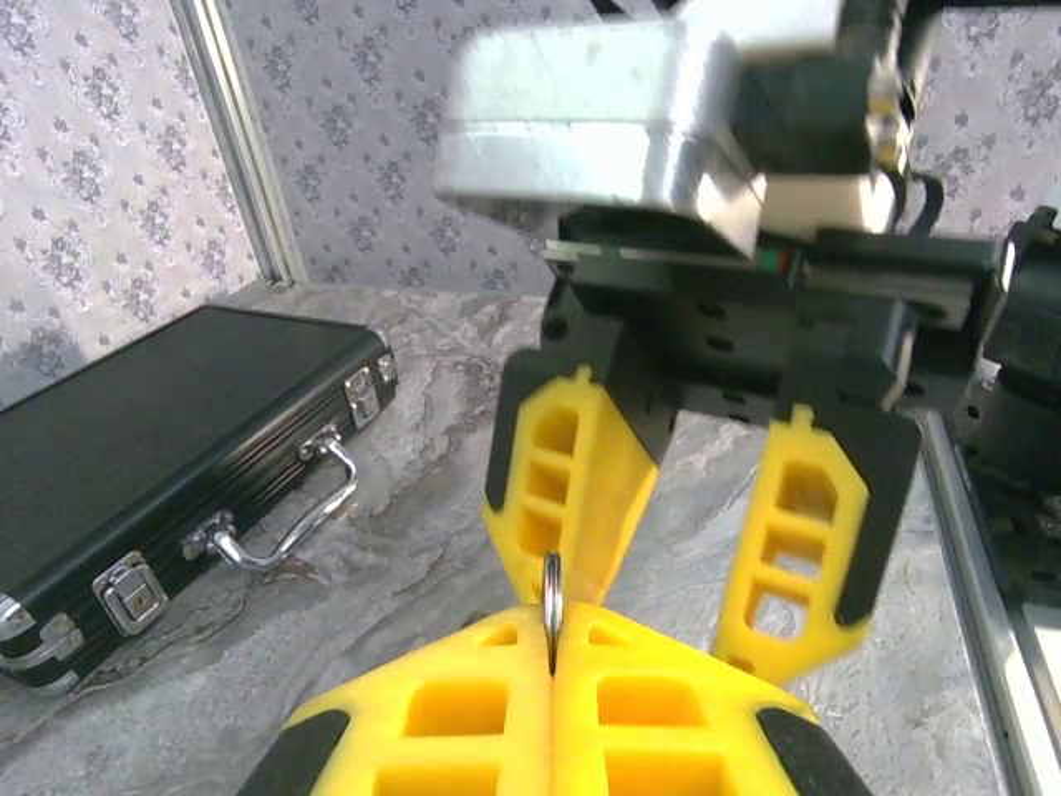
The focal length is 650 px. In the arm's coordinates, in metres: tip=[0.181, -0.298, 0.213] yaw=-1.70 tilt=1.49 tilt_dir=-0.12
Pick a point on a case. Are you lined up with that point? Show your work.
Case: at (150, 415)
Where the gripper would land, going straight down: below the image
Gap right in the image ≈ -0.269 m
Gap up in the image ≈ 0.290 m
Image right, in the arm's axes = (cos(yaw), sin(yaw)) = (cos(-1.70), sin(-1.70)) = (-0.129, -0.992)
Image up, in the arm's axes = (-sin(yaw), cos(yaw)) = (0.992, -0.129)
Move = gap right · image right + gap up · image up = -0.269 · (-0.129, -0.992) + 0.290 · (0.992, -0.129) = (0.322, 0.229) m
New position = tip + move = (0.181, -0.298) + (0.322, 0.229) = (0.503, -0.069) m
Distance to move = √(0.322² + 0.229²) = 0.395 m
Lined up (within 0.02 m)? 0.395 ≥ 0.02, so no
